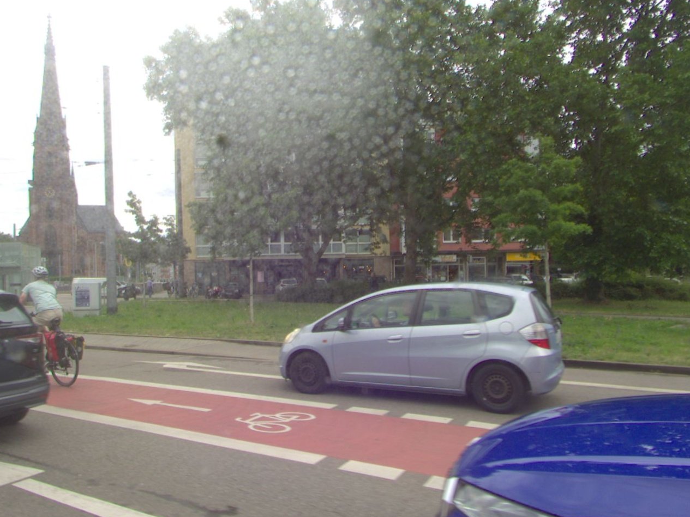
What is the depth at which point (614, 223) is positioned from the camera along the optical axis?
26972 mm

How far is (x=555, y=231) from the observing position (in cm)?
1359

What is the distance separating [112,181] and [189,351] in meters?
13.0

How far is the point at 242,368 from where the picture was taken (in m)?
9.60

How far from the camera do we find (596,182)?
2747 centimetres

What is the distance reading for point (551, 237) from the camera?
1385 centimetres

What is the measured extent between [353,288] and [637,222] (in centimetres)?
1447

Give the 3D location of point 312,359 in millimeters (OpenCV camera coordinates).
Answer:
(-463, 1327, 7295)

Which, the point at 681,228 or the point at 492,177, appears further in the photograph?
the point at 681,228

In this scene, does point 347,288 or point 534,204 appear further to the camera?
point 347,288

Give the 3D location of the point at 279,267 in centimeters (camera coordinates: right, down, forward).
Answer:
(-643, 86, 5145)

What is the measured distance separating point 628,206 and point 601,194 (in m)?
1.34

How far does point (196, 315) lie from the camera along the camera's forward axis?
22.9m

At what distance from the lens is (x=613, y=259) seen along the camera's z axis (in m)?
25.5

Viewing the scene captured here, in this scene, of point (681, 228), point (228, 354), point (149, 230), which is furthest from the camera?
point (149, 230)

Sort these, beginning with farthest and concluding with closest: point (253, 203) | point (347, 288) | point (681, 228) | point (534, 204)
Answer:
point (347, 288) > point (681, 228) > point (253, 203) > point (534, 204)

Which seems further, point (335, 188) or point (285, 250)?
point (285, 250)

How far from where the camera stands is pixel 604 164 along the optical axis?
26200 mm

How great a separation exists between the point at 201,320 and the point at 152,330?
3611 millimetres

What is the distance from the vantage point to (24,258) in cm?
3565

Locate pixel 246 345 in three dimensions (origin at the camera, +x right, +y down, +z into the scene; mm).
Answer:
(-2452, 2067, 13041)

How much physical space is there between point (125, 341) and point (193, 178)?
38.1 metres

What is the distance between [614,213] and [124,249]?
23.8 meters
